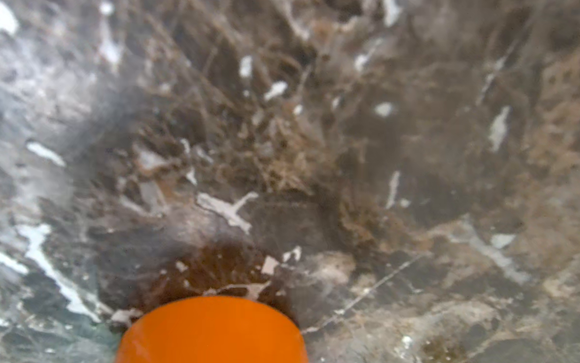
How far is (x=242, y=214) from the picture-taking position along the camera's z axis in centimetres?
8.2

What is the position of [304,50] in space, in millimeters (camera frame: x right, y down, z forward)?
(2, -24, 66)

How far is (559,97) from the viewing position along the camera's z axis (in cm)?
8.3

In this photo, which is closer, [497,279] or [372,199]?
[372,199]

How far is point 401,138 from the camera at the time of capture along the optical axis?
8.0 centimetres

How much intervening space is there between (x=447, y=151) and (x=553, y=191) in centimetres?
3.7

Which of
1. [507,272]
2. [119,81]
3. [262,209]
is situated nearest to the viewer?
[119,81]

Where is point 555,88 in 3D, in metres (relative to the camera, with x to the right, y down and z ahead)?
(0.059, -0.019, 0.081)

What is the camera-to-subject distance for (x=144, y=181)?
0.239ft

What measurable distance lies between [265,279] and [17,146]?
6.7 cm

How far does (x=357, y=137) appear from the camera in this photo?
0.078 meters

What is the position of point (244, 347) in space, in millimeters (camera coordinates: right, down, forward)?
(-12, 41, 82)

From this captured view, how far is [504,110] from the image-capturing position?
0.081 m

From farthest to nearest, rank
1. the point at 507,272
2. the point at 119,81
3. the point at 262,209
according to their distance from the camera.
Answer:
the point at 507,272, the point at 262,209, the point at 119,81

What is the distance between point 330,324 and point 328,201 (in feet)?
0.154

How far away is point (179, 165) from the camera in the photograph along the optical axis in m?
0.073

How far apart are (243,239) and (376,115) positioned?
0.141 ft

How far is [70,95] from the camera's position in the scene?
61mm

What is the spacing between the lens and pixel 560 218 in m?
0.103

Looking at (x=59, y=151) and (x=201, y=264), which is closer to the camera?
(x=59, y=151)

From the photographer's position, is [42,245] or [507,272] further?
[507,272]

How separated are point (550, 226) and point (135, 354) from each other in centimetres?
12.3

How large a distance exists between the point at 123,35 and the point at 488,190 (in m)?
0.093
